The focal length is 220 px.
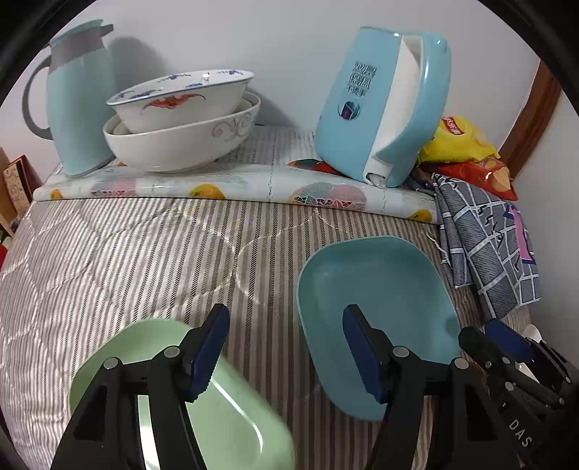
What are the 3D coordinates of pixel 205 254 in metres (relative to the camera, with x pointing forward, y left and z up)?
(0.186, 0.071, -0.002)

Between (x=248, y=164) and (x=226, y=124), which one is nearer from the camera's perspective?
(x=226, y=124)

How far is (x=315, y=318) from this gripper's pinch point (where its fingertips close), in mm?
42

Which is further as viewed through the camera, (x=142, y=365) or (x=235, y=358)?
(x=235, y=358)

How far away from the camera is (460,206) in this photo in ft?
0.62

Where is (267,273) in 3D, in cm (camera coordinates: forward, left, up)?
(18.6, 1.5, -1.8)

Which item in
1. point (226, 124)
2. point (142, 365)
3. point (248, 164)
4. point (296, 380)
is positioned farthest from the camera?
point (248, 164)

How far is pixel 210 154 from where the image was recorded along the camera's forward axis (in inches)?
7.88

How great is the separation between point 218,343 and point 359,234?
0.18 m

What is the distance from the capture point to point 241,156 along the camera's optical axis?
0.27 meters

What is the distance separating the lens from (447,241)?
21.4 centimetres

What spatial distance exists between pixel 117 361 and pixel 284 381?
11.5 centimetres

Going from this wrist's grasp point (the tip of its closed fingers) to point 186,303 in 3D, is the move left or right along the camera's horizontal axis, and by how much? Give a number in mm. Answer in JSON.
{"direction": "left", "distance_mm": 79}

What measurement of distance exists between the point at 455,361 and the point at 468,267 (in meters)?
0.20

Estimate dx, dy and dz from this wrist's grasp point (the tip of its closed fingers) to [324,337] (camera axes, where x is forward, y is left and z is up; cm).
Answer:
(2.7, -2.9, -3.0)

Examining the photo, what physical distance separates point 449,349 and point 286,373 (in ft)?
0.47

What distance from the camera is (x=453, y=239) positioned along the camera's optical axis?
0.667 feet

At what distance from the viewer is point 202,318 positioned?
6.17 inches

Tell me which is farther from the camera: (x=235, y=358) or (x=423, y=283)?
(x=423, y=283)

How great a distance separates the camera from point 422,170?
0.932ft

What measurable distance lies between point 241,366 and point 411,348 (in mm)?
142

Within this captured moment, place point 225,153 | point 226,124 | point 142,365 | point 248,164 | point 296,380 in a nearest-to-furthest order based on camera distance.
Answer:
point 142,365 < point 296,380 < point 226,124 < point 225,153 < point 248,164

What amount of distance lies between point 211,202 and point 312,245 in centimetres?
11.1

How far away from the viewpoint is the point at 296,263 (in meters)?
0.20

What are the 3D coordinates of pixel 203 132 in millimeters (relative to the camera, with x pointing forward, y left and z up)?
(167, 73, 106)

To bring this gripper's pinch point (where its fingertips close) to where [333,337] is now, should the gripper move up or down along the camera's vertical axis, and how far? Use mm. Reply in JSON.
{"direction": "down", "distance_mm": 31}

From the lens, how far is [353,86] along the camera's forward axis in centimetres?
18.6
